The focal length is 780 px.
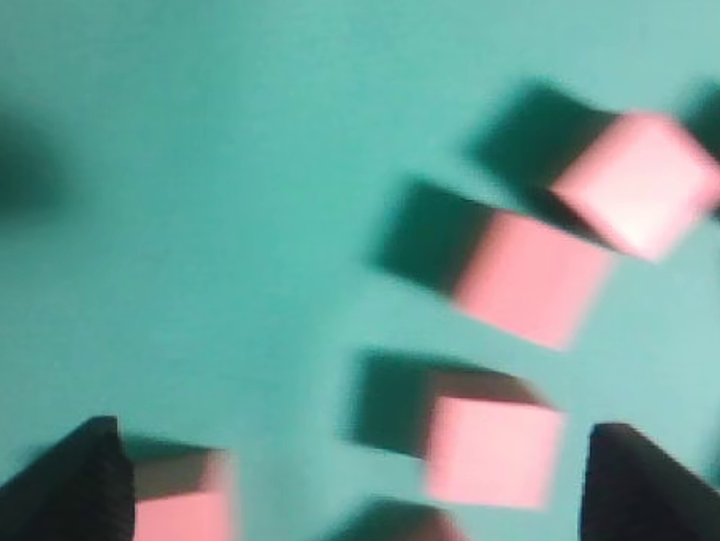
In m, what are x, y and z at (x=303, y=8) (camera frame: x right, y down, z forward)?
(-0.017, -0.078, 0.228)

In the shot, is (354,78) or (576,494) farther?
(576,494)

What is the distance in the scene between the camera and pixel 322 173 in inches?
9.27

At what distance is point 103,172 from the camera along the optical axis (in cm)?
22.7

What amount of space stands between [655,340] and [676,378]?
0.015 m

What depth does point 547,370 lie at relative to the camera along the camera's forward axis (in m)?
0.256

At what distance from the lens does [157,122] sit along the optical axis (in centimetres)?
22.7

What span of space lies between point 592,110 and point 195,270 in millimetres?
132

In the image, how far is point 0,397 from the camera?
9.18 inches

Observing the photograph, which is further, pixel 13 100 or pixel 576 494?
pixel 576 494

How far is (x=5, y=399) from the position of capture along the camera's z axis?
234 mm

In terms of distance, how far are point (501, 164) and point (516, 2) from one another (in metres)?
0.049

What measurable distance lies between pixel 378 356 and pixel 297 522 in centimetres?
6.0

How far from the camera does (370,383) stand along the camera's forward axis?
248 mm

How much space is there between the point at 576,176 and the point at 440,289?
2.18 inches

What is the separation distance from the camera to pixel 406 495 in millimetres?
257

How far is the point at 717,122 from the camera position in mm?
245

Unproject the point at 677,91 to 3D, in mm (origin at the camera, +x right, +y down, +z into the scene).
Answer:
(100, -56, 244)

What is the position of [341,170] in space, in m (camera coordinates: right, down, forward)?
(-0.006, -0.031, 0.236)

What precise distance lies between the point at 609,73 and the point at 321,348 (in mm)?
124
